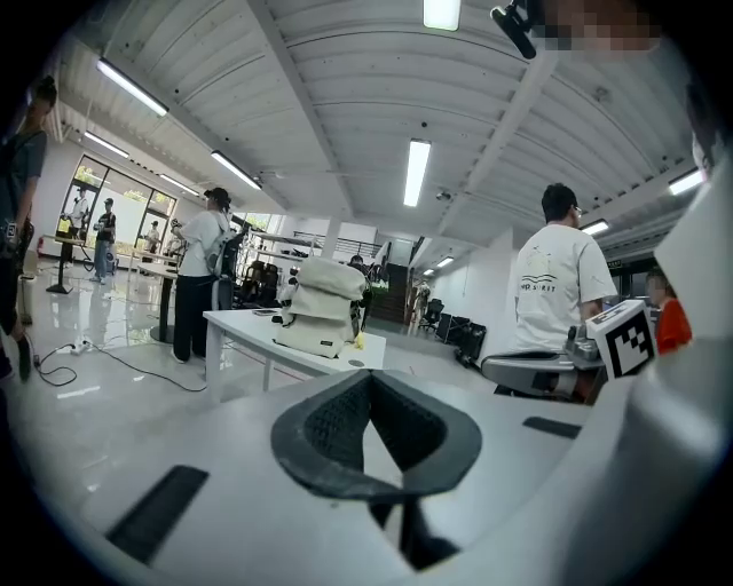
[INFO] the spot at (505, 280) depth value (feet): 9
[INFO] depth reading for the spot at (440, 213) (feet): 10
[INFO] the spot at (472, 226) depth value (feet): 11
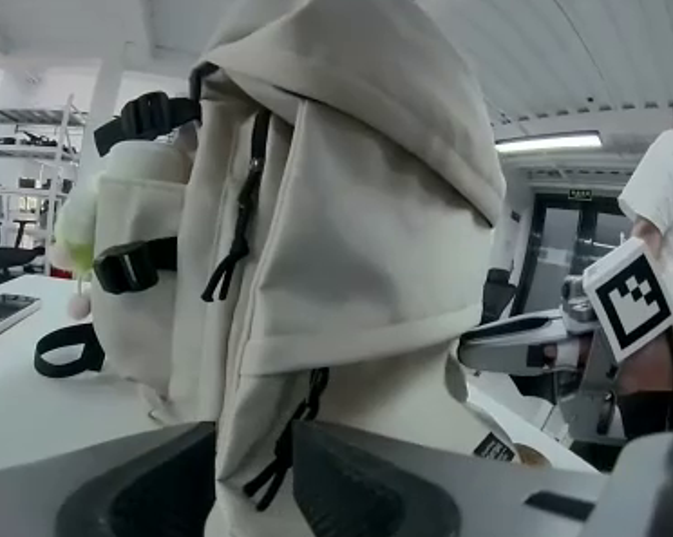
[INFO] the spot at (55, 176) depth value (feet): 5
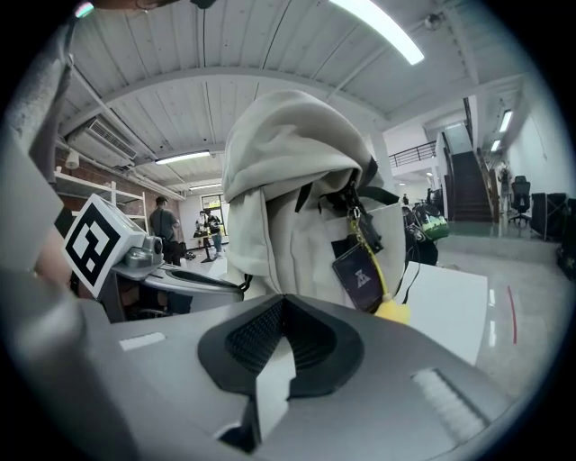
[INFO] the spot at (183, 157) depth value (feet): 7
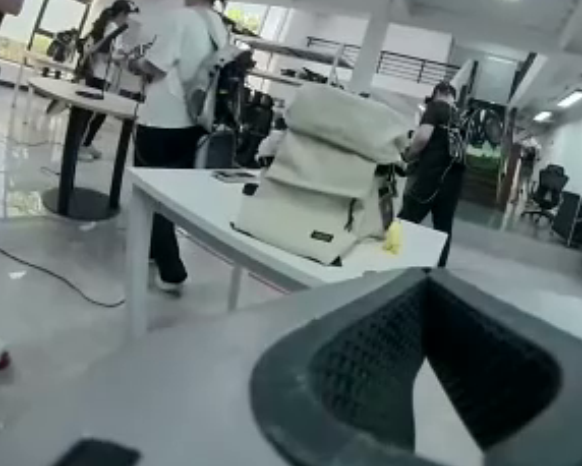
[INFO] the spot at (367, 33) depth value (feet): 11
